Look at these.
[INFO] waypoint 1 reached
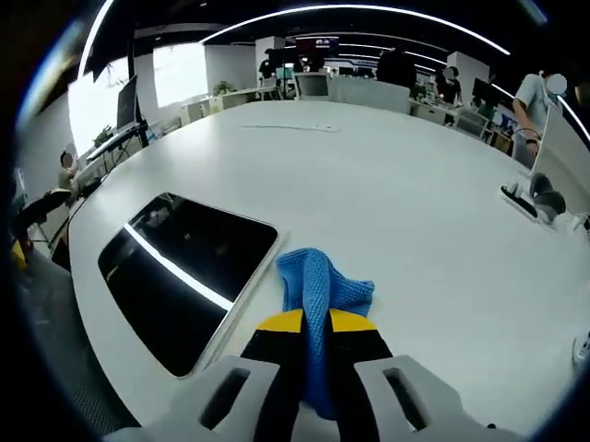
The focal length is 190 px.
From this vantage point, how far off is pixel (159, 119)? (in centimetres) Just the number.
296.7
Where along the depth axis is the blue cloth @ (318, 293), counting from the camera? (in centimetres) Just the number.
10.7
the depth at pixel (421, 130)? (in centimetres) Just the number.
53.8
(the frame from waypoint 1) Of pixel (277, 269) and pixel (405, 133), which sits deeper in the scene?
pixel (405, 133)
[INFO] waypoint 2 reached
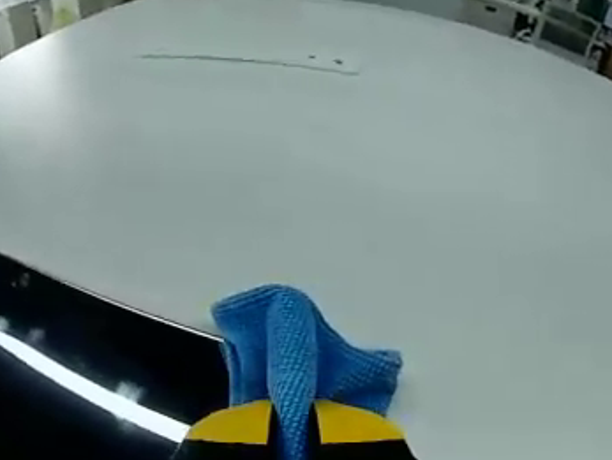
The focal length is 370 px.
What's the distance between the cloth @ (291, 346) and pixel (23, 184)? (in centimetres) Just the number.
24.4
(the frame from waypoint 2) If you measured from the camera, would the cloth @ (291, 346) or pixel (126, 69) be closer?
cloth @ (291, 346)
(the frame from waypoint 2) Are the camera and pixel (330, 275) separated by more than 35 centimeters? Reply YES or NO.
NO
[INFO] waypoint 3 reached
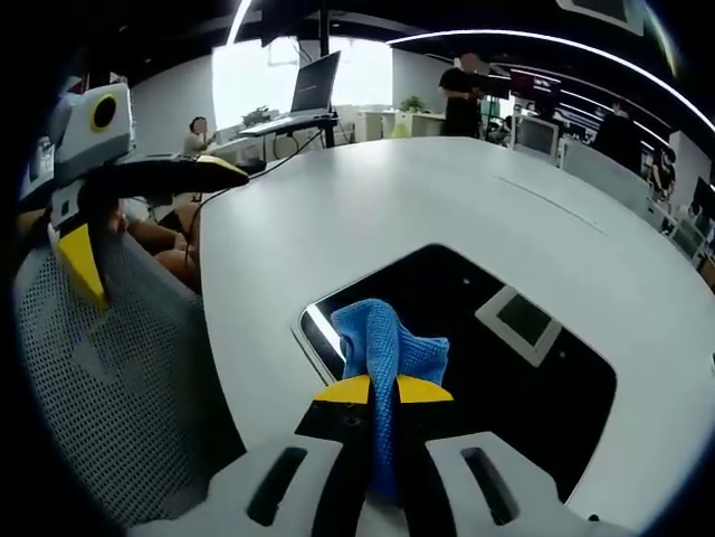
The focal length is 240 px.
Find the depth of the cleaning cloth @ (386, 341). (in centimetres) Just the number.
11.6
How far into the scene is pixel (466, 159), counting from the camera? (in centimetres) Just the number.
57.0
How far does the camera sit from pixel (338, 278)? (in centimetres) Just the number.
20.3
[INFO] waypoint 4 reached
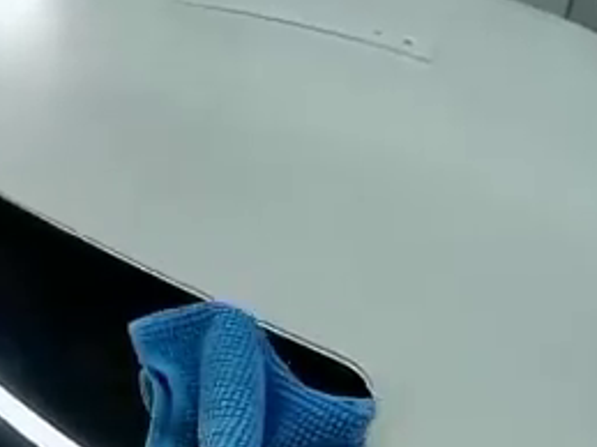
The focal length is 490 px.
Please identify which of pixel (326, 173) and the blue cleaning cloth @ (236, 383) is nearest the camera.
blue cleaning cloth @ (236, 383)
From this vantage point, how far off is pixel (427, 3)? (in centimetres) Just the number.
62.1
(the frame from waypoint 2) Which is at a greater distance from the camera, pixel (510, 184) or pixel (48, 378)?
pixel (510, 184)
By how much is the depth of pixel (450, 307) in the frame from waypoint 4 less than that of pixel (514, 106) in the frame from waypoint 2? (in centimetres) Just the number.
19.4
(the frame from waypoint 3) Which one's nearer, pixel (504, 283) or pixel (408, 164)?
pixel (504, 283)
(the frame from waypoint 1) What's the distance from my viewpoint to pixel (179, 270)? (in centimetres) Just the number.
14.1
